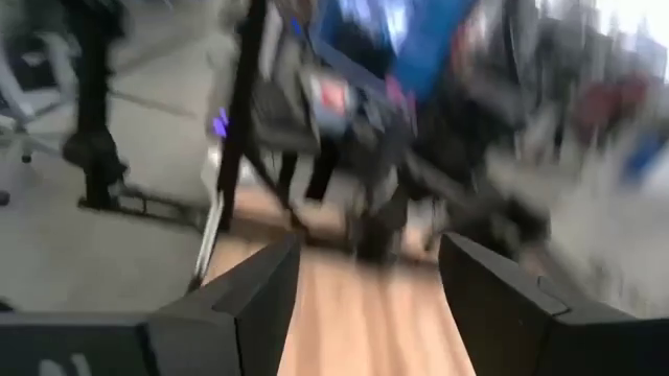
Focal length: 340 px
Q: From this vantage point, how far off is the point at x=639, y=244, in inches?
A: 152.1 inches.
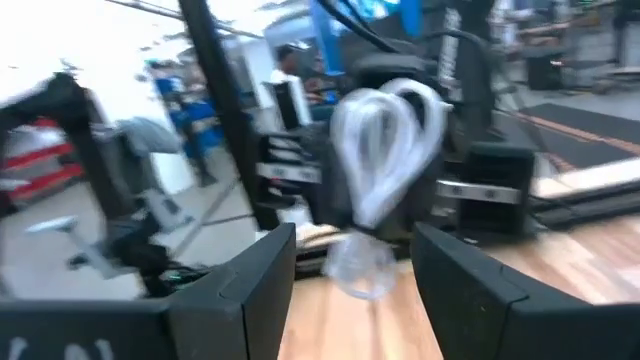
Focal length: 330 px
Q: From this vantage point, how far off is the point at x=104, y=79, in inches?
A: 147.5 inches.
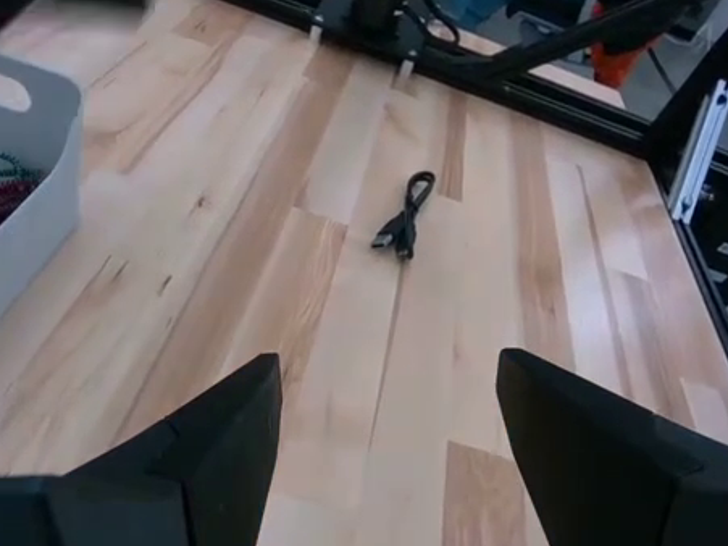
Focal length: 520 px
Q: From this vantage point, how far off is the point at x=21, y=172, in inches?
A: 11.7 inches.
